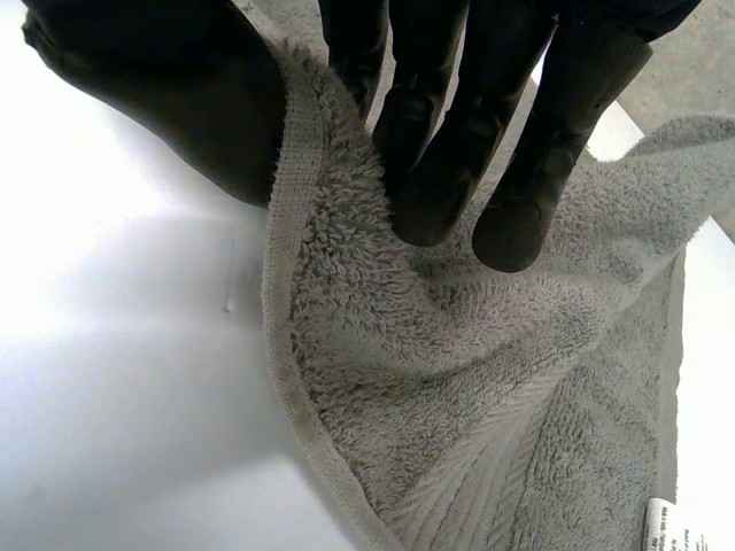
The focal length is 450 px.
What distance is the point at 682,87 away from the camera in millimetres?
582

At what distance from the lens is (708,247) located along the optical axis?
465 millimetres

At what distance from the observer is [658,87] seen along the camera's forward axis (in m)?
0.604

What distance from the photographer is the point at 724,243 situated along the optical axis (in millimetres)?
503

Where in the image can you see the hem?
(285,287)

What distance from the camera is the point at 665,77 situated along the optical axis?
1.958ft

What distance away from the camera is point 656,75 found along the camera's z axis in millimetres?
606
